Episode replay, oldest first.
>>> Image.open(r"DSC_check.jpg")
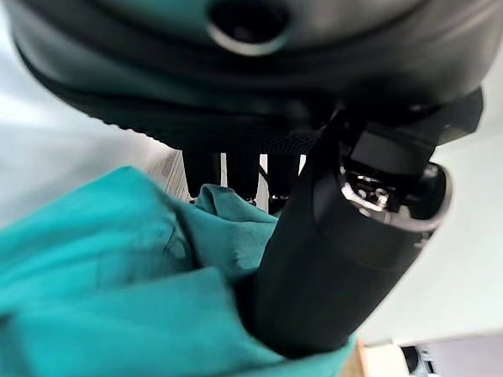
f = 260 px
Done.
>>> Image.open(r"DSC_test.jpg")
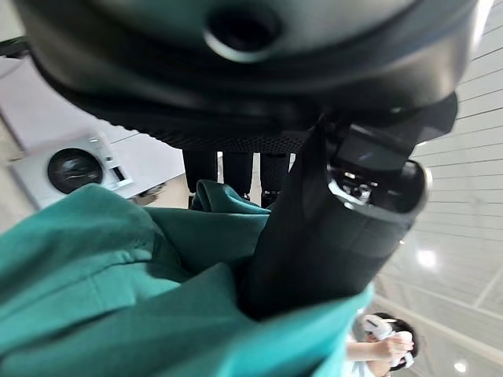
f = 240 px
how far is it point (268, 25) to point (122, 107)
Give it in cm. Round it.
5 centimetres

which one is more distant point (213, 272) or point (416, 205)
point (213, 272)

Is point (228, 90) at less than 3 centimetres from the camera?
no

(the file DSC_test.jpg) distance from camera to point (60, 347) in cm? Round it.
7 centimetres

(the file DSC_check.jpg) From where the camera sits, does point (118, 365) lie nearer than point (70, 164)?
yes

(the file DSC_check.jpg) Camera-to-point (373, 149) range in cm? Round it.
7 centimetres

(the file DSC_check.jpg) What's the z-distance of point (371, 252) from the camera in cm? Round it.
7 centimetres

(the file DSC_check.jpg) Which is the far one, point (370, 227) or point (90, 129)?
point (90, 129)

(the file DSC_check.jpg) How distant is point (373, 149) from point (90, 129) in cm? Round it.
21 centimetres

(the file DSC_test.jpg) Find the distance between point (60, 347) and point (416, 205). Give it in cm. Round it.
11 centimetres

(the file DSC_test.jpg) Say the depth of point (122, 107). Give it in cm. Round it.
7 centimetres

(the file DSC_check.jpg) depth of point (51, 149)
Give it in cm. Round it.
19 centimetres

